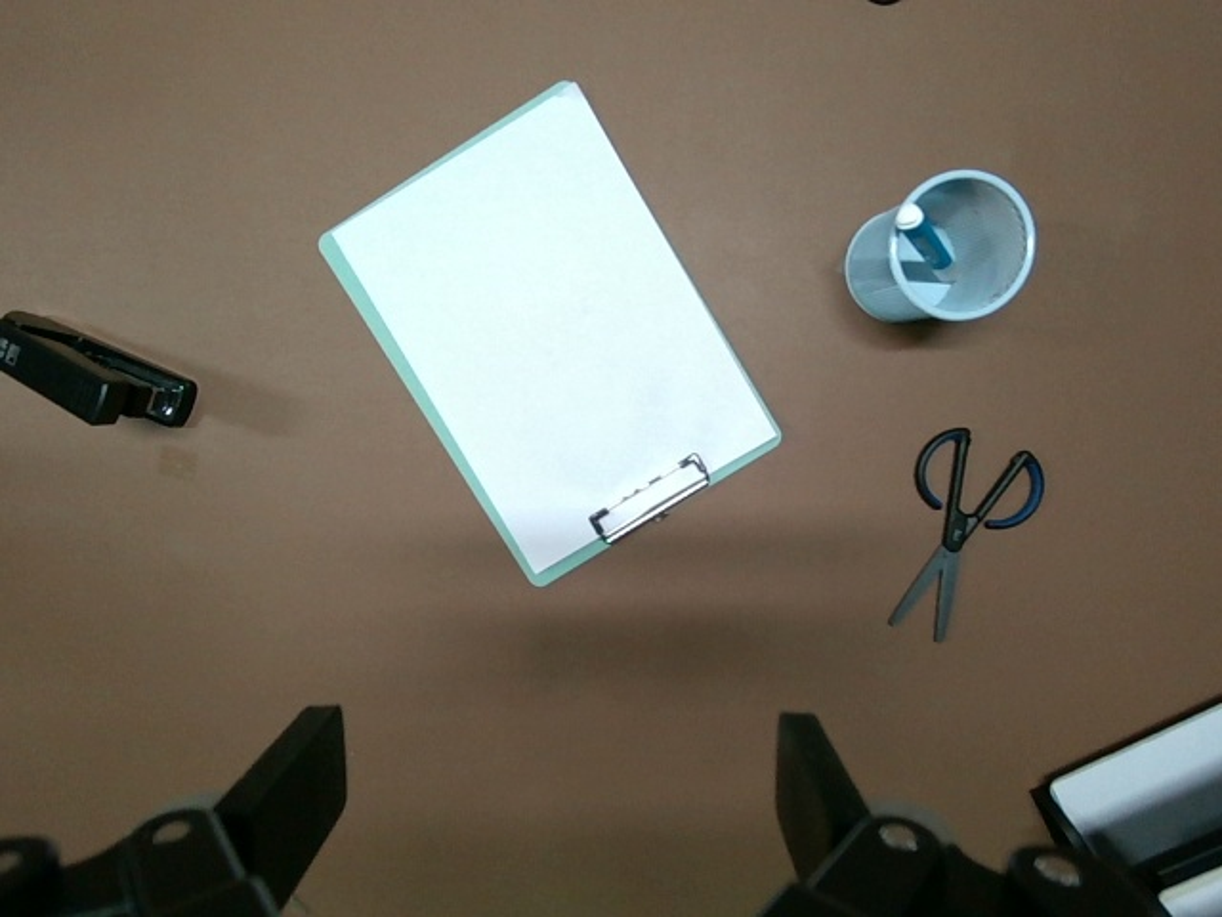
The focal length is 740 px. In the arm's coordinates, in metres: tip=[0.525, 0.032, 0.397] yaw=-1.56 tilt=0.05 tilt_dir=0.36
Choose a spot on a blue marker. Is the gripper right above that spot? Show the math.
Blue marker: pixel (923, 245)
Spot straight below the gripper: (605, 505)
Offset right in the image ≈ 0.204 m
Offset up in the image ≈ 0.173 m
Image right, in the arm's axes = (cos(yaw), sin(yaw)) = (cos(-1.56), sin(-1.56)) = (0.011, -1.000)
Image up, in the arm's axes = (-sin(yaw), cos(yaw)) = (1.000, 0.011)
Move = offset right × image right + offset up × image up = 0.204 × (0.011, -1.000) + 0.173 × (1.000, 0.011) = (0.175, -0.202) m
Target = tip + move = (0.525, 0.032) + (0.175, -0.202) = (0.700, -0.170) m
Length of the move = √(0.175² + (-0.202)²) = 0.267 m
Lined up (within 0.02 m)? 0.267 ≥ 0.02, so no
